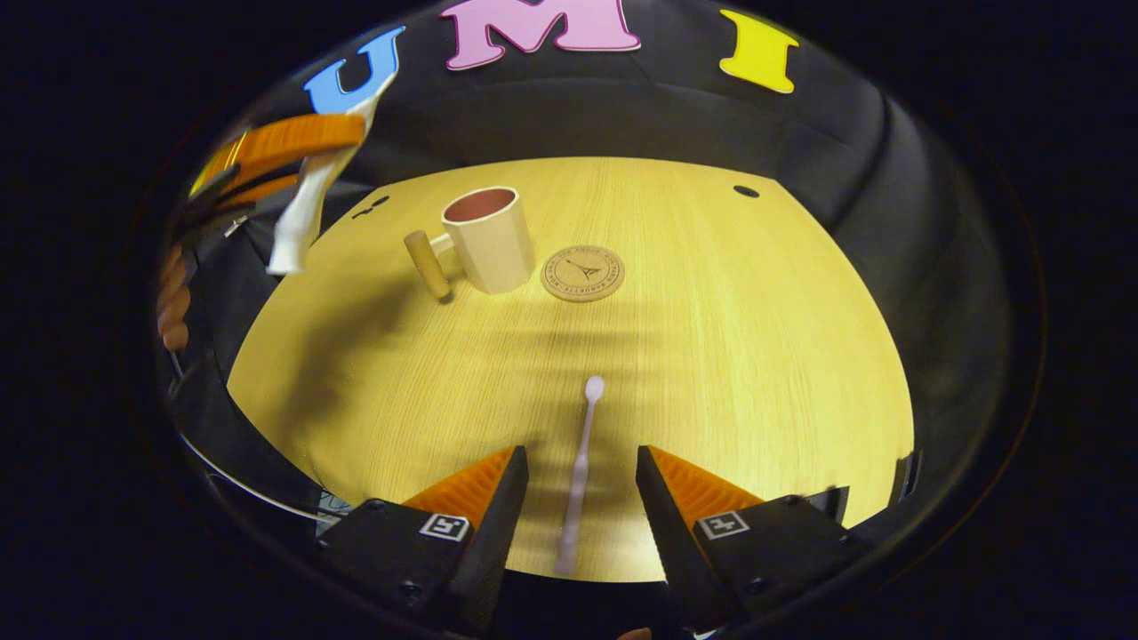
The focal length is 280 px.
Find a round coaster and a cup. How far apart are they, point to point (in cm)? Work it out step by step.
Round coaster: pixel (582, 272), depth: about 30.5 cm
Cup: pixel (484, 219), depth: about 22.0 cm
Gap in the image plane: about 9.5 cm
Depth gap = 30.5 - 22.0 = 8.5 cm
Straight-line distance = sqrt(gap in the image plane^2 + depth gap^2) = sqrt(9.5^2 + 8.5^2) = 12.7 cm
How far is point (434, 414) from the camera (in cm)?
21.8
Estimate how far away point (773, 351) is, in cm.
21.5
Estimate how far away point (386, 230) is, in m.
0.443
